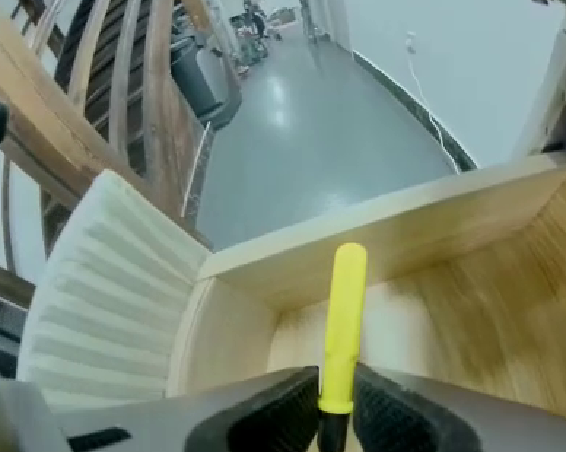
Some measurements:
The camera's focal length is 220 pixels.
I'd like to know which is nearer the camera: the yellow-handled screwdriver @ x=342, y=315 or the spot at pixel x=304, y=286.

the yellow-handled screwdriver @ x=342, y=315

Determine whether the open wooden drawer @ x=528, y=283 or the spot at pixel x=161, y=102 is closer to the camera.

the open wooden drawer @ x=528, y=283

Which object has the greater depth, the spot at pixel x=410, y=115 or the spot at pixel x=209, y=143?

the spot at pixel x=209, y=143

